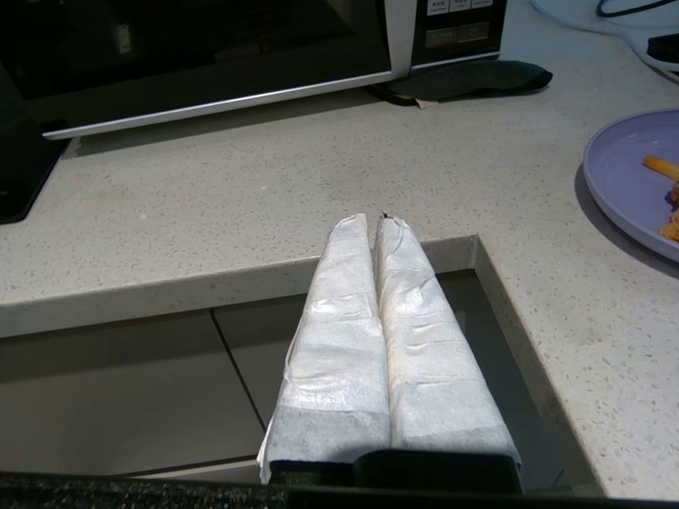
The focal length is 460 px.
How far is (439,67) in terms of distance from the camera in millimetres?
485

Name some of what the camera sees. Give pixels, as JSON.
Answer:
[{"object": "notch", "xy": [479, 248]}]

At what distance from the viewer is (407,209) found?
352 millimetres

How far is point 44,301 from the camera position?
33.0 centimetres

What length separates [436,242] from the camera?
0.332m

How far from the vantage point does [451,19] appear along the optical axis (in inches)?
17.77

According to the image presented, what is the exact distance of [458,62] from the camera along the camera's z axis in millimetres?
484
